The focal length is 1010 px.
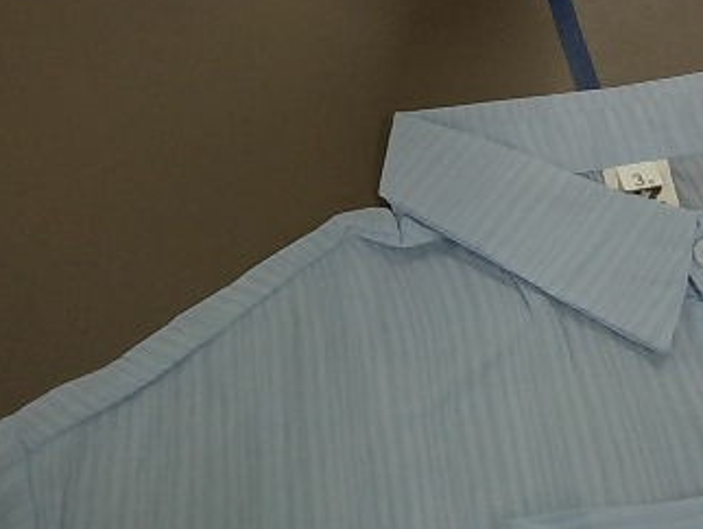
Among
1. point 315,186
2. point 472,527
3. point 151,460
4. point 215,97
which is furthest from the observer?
point 215,97

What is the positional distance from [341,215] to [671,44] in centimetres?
16.1

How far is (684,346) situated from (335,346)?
0.123 metres

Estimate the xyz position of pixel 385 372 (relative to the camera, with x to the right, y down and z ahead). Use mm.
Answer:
(12, 38, 353)

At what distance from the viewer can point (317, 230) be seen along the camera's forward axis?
0.384 m

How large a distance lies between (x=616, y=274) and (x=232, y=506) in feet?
0.514

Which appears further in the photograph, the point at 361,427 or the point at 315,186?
the point at 315,186

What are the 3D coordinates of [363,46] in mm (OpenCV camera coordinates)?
(5, -93, 433)

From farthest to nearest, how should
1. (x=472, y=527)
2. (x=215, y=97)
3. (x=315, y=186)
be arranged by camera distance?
1. (x=215, y=97)
2. (x=315, y=186)
3. (x=472, y=527)

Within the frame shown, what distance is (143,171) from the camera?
0.409 meters

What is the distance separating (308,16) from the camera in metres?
0.445

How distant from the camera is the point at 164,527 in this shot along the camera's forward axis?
0.333m

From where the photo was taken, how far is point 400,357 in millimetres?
355

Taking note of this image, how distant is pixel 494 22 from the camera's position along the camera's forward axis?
433mm

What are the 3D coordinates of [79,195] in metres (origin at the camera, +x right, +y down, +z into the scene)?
(-0.107, -0.027, 0.406)

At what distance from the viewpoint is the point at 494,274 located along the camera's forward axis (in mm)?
370

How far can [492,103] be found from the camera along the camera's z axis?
410 mm

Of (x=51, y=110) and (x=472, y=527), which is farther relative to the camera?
(x=51, y=110)

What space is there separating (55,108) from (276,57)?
0.094 m

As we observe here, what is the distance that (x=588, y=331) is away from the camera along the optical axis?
0.353m

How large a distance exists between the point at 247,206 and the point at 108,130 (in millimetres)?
73

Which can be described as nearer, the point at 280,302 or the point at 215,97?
the point at 280,302

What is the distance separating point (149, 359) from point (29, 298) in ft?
0.184
